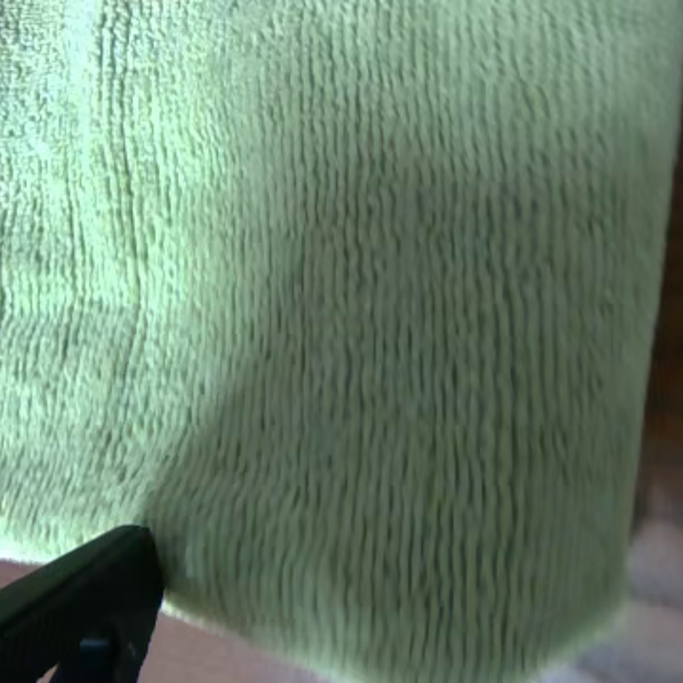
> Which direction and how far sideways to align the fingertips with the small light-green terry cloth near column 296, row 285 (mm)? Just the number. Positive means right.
-21
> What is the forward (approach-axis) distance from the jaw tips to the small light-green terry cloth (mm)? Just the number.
22
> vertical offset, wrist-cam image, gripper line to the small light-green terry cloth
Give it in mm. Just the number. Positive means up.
+37
